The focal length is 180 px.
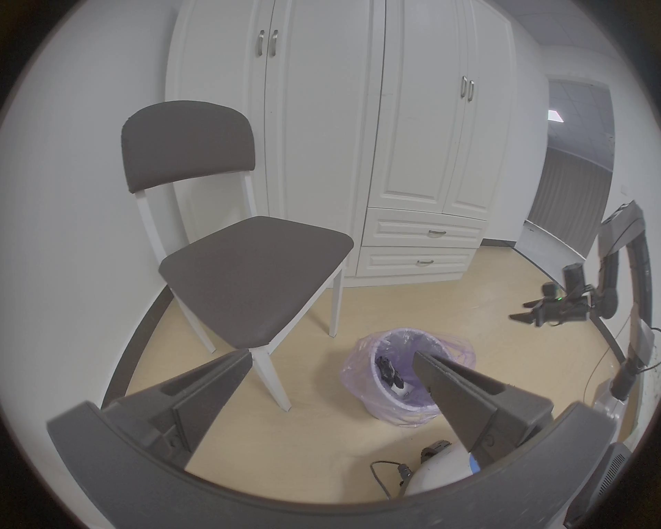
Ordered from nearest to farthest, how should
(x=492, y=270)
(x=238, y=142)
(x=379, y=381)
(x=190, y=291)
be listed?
1. (x=190, y=291)
2. (x=379, y=381)
3. (x=238, y=142)
4. (x=492, y=270)

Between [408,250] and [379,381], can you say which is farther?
[408,250]

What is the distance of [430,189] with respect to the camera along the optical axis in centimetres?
69.8

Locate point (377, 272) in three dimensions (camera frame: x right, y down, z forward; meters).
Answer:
(0.252, 0.038, 0.930)

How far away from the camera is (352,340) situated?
0.698 meters

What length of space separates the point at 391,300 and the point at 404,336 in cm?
45.8

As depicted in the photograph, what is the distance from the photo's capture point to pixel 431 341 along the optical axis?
0.436 m

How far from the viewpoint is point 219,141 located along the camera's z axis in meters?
0.375

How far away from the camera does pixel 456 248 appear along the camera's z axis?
904 millimetres

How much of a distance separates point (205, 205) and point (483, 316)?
4.894ft

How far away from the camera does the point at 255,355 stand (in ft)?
0.805

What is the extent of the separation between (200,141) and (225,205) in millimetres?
313

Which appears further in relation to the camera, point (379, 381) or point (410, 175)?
point (410, 175)

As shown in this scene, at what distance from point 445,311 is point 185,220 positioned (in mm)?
1333

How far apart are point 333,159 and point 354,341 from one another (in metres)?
0.708

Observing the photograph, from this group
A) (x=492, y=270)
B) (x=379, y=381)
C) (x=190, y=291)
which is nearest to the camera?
(x=190, y=291)

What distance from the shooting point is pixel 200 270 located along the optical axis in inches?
12.09

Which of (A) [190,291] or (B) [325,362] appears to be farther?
(B) [325,362]

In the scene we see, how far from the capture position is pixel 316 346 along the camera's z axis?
661mm

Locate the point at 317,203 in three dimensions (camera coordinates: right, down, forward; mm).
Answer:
(-50, -247, 682)

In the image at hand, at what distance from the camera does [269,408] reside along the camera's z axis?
0.450 m

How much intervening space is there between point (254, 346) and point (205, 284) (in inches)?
6.05

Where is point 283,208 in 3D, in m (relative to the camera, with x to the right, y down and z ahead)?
(-0.183, -0.225, 0.677)
